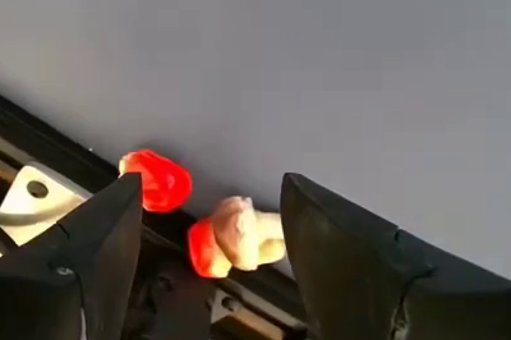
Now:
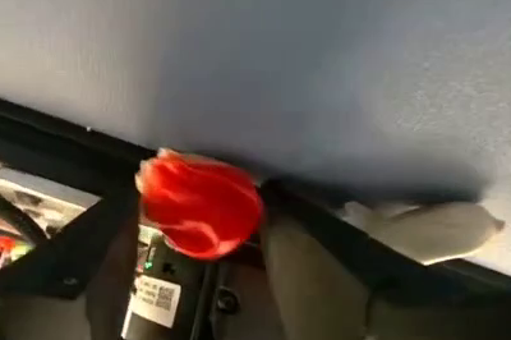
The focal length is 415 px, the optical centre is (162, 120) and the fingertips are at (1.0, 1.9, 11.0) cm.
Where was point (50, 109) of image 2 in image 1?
[60, 126]
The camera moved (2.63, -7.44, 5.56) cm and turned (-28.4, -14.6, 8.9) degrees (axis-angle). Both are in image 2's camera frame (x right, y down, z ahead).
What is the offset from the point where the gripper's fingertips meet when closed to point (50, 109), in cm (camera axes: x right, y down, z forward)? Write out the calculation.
In image 1: (60, 126)
Lens distortion: small
With the camera's turn undone = (60, 126) rotated by (28.4, 14.6, -8.9) degrees = (149, -84)
Disparity in y = -84 - 109 = -193 px
Pixels from centre = -84 - 120 = -204 px
Depth = (focal length * move down - pixels from centre * move ahead) / disparity = (415 * (-7.44) - (-204) * 5.56) / (-193) = (-3087.6 - (-1134.24)) / (-193) = -1953.36 / (-193) = 10.1 cm
Right of the camera = (x - centre x) * depth / focal length = (50 - 162) * 10.1 / 415 = -2.7 cm
Down from the camera = (y - centre y) * depth / focal length = (109 - 120) * 10.1 / 415 = -0.3 cm
From the fingertips = (right, down, depth) - fingertips = (-2.7, -0.3, 10.1) - (1.0, 1.9, 11.0) = (-3.7, -2.2, -0.9) cm
Between the fingers? no
